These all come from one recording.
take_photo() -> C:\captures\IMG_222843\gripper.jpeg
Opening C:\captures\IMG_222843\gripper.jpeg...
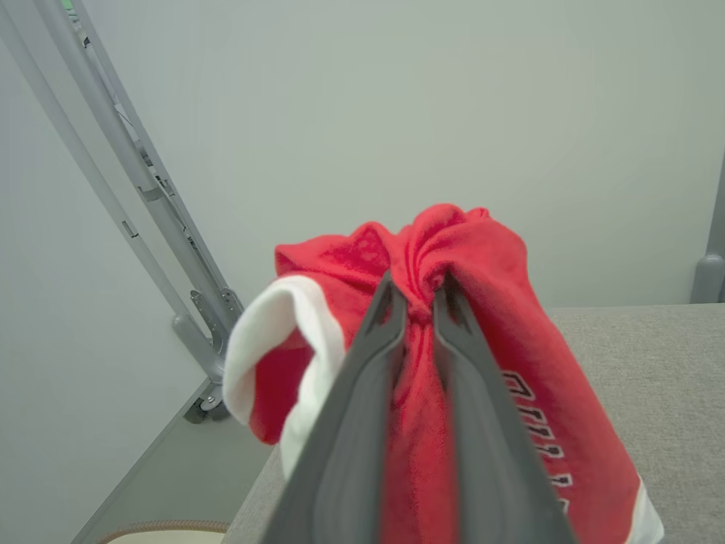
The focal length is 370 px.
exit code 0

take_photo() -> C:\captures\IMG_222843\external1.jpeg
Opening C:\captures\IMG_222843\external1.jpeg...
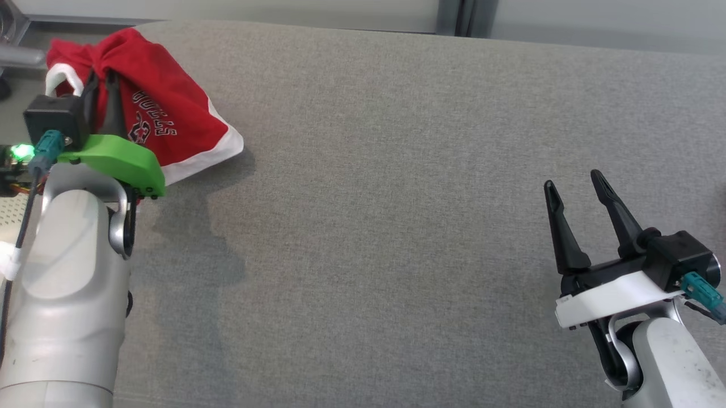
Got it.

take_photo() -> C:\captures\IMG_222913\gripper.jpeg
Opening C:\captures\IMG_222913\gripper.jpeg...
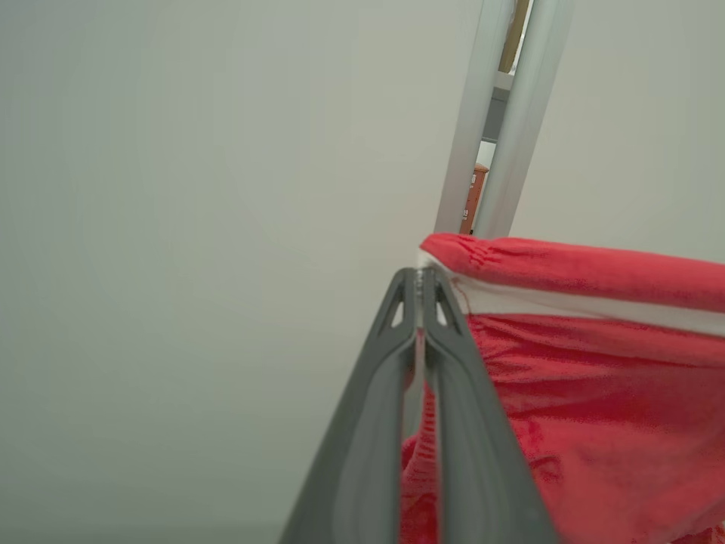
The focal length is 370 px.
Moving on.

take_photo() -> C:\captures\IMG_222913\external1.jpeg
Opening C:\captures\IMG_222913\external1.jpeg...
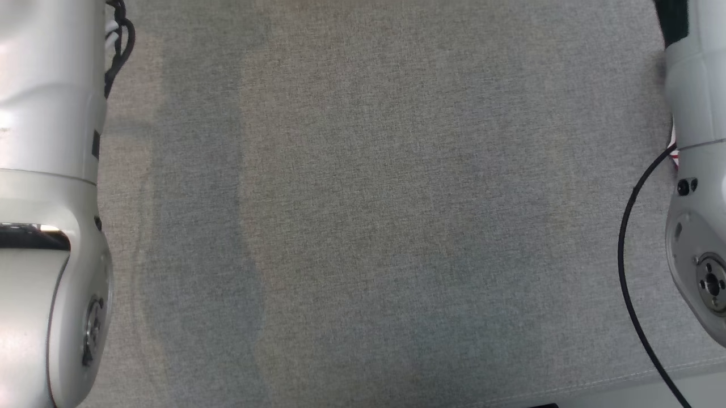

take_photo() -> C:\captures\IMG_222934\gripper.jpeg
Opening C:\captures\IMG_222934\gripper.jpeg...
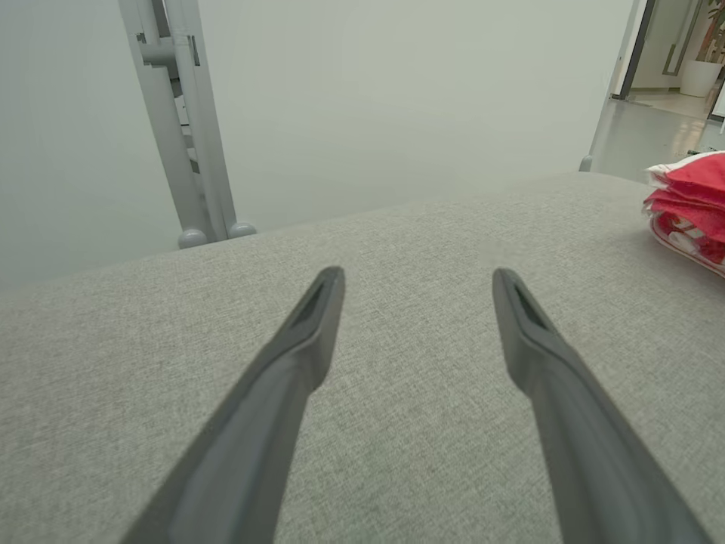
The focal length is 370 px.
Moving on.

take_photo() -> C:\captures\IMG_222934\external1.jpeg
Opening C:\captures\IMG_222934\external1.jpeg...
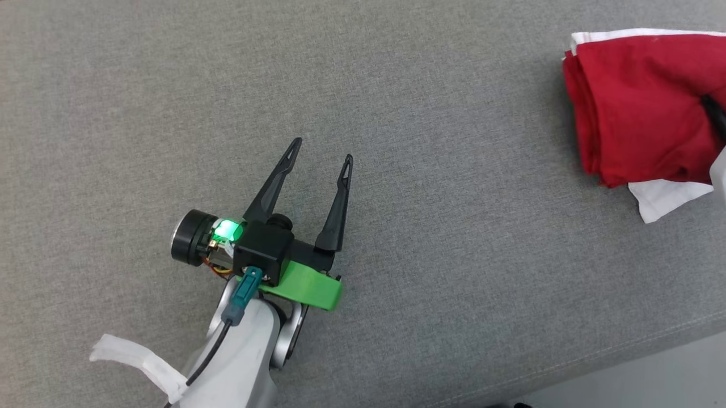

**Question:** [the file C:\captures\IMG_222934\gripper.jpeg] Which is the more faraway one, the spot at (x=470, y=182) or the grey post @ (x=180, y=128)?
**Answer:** the spot at (x=470, y=182)

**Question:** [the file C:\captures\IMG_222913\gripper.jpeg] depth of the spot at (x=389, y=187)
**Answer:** 380 mm

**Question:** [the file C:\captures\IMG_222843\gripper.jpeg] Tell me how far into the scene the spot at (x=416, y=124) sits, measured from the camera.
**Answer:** 581 mm

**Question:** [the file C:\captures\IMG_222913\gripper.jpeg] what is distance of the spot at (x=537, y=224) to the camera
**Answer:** 389 mm

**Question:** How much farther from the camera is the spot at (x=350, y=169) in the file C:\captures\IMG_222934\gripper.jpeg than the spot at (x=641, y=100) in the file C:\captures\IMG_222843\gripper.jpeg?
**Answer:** 200 mm

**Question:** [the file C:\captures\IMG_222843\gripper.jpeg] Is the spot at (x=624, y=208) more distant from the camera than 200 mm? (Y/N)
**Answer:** Y

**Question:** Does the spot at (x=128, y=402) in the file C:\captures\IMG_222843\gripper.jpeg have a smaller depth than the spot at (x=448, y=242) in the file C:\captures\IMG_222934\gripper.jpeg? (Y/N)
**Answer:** N

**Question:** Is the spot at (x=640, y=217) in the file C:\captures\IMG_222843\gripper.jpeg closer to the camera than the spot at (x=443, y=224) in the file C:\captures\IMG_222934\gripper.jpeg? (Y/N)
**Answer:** N

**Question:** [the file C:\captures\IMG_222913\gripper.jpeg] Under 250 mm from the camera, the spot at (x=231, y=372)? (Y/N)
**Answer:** N

